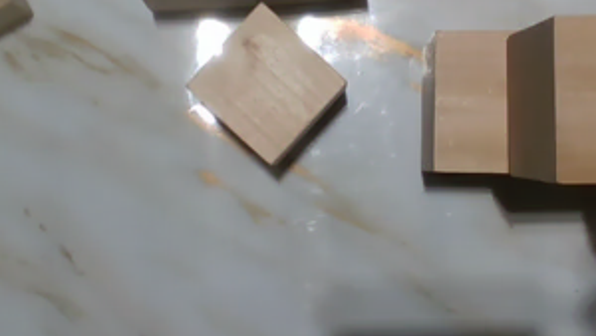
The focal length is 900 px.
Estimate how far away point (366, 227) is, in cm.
42.7
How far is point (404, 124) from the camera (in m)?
0.43
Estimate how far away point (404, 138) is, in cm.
42.6
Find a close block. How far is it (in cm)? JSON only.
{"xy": [267, 88], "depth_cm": 37.9}
